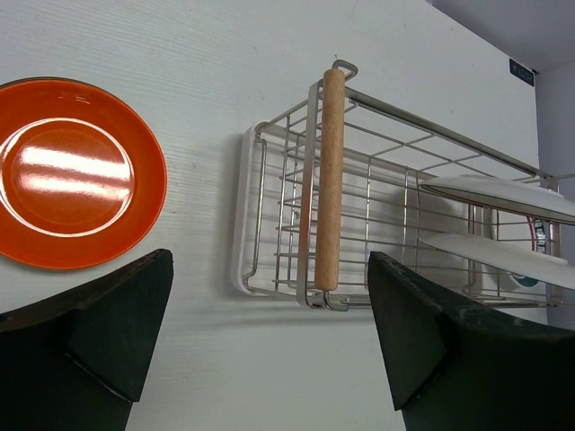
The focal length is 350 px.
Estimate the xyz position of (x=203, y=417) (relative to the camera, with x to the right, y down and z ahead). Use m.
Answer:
(-0.076, 0.196, 0.346)

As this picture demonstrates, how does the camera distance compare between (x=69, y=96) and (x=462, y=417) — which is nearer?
(x=462, y=417)

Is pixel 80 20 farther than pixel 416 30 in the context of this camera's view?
No

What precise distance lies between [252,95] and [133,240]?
0.21 metres

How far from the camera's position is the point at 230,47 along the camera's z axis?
1.289 feet

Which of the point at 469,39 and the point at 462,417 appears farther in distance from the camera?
the point at 469,39

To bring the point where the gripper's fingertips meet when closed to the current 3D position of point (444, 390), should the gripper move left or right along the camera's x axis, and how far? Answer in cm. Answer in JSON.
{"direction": "right", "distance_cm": 4.2}

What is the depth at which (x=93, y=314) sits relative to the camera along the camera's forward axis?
0.09m

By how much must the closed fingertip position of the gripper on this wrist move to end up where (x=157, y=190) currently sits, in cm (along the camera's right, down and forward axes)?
(-10.7, -4.2, 17.1)

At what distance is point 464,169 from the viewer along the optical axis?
0.62 metres

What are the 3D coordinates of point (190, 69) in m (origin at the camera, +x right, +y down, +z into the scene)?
(-0.095, -0.156, 0.367)

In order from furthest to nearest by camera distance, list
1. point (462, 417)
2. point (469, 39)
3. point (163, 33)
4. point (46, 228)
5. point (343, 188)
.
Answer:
1. point (469, 39)
2. point (343, 188)
3. point (163, 33)
4. point (46, 228)
5. point (462, 417)

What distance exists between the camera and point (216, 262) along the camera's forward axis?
0.37 metres

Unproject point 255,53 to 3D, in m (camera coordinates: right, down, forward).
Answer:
(-0.029, -0.193, 0.410)

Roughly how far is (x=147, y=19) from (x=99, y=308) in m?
0.35

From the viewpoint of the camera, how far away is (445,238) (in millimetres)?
421

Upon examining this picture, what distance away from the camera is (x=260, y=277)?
0.38m

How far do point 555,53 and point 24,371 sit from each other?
1.02 meters

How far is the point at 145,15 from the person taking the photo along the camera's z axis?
0.35 meters

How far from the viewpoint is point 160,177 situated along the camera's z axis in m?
0.32

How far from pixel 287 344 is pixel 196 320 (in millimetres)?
114

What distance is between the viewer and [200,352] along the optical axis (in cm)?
35.0

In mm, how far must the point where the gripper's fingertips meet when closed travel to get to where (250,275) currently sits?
217

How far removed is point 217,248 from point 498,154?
1.101ft

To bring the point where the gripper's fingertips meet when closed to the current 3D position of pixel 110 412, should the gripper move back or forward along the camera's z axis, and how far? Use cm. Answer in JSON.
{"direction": "back", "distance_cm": 5.2}

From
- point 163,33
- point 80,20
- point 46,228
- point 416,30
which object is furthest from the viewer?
point 416,30

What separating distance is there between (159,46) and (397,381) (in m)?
0.37
